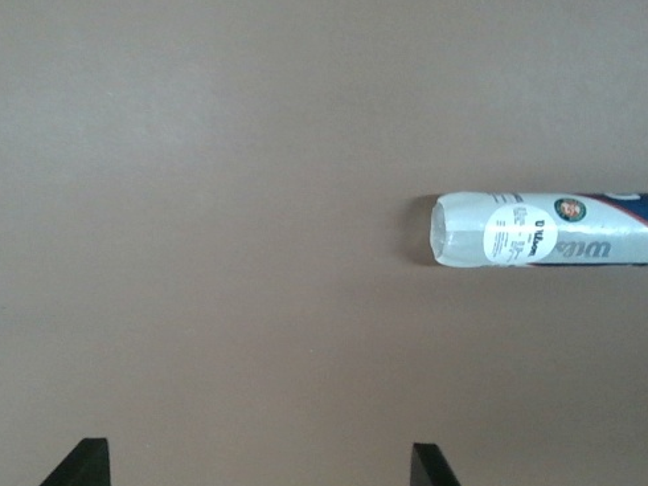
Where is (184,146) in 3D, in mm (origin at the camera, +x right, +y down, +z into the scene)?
(-147, -100, 536)

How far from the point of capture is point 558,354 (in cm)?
59.7

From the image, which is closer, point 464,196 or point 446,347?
point 464,196

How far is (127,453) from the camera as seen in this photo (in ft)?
1.96

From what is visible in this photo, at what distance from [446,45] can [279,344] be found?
360mm

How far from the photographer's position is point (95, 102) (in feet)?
1.72

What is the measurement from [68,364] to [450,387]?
0.45m

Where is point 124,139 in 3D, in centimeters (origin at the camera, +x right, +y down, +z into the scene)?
(-20.9, -10.8, 53.2)

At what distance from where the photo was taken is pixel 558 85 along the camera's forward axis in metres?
0.55

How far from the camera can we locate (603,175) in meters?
0.56

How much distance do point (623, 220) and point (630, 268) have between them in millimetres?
112

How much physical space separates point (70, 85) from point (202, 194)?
17.2cm

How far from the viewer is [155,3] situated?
510 millimetres

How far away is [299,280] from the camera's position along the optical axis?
56.8 cm

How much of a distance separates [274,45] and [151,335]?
34.0cm

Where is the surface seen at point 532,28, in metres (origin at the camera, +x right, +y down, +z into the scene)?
(0.205, -0.211, 0.534)

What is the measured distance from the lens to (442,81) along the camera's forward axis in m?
0.54

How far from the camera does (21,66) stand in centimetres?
51.4

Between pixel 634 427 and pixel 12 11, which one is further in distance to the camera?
pixel 634 427

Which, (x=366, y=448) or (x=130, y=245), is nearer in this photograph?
(x=130, y=245)

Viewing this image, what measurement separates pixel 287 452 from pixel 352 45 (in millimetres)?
462
